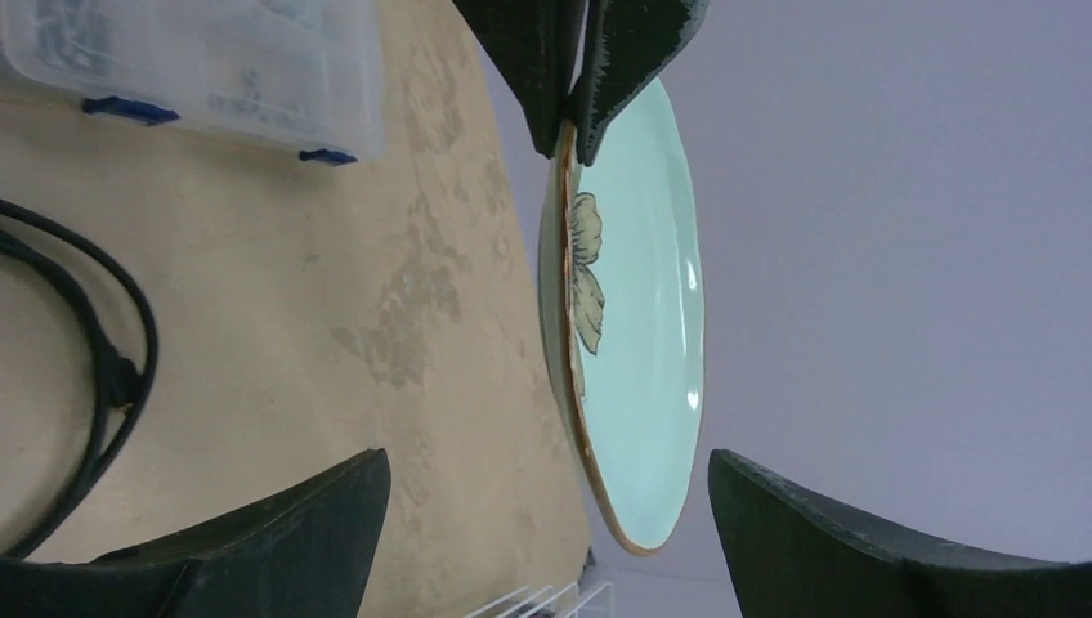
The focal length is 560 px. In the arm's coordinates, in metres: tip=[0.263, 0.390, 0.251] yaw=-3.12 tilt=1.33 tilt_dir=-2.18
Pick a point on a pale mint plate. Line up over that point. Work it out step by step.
Pale mint plate: pixel (620, 264)
Going straight down, the gripper lands at: (26, 440)
Offset right in the image ~ 0.085 m
Offset up in the image ~ 0.071 m
Image right, in the arm's axes = (cos(yaw), sin(yaw)) = (cos(-3.12), sin(-3.12)) = (-1.000, -0.022)
Image up, in the arm's axes = (-sin(yaw), cos(yaw)) = (0.022, -1.000)
Move = offset right * image right + offset up * image up = 0.085 * (-1.000, -0.022) + 0.071 * (0.022, -1.000) = (-0.083, -0.073) m
New position = tip + move = (0.263, 0.390) + (-0.083, -0.073) = (0.180, 0.317) m
Distance to move = sqrt((-0.083)**2 + (-0.073)**2) = 0.111 m
Lined up to begin with (within 0.02 m)? 0.111 >= 0.02, so no
